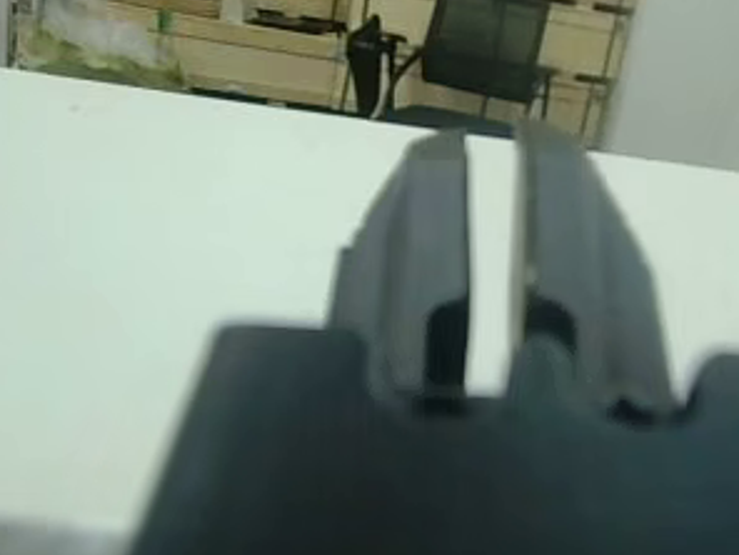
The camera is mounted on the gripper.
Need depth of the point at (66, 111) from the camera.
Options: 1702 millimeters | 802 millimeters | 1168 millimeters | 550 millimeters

550 millimeters

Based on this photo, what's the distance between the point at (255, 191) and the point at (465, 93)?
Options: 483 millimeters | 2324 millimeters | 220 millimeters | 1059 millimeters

2324 millimeters

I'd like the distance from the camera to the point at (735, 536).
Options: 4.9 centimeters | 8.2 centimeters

4.9 centimeters

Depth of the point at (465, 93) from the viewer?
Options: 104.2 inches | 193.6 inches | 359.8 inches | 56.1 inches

104.2 inches

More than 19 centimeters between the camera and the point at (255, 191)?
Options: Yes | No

Yes

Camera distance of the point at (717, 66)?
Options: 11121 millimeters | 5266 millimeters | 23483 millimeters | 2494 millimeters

2494 millimeters

